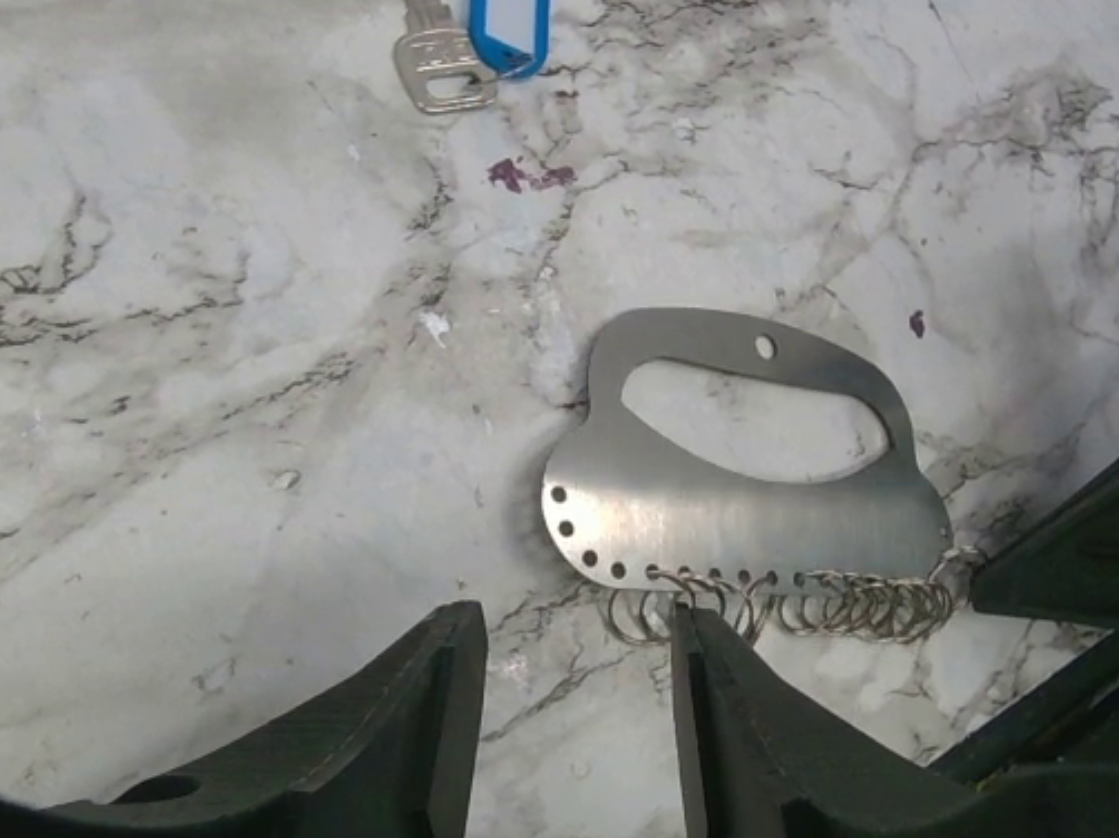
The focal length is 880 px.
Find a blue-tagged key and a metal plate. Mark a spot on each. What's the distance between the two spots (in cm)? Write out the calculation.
Blue-tagged key: at (522, 16), depth ~ 22.8 cm
Metal plate: at (631, 502), depth ~ 23.6 cm
Offset in the image plane ~ 13.1 cm
Depth offset = 23.6 - 22.8 = 0.8 cm
Distance = sqrt(offset in the image plane**2 + depth offset**2) = sqrt(13.1**2 + 0.8**2) = 13.1 cm
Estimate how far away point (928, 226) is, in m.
0.305
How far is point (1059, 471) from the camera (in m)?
0.334
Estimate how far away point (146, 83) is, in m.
0.185
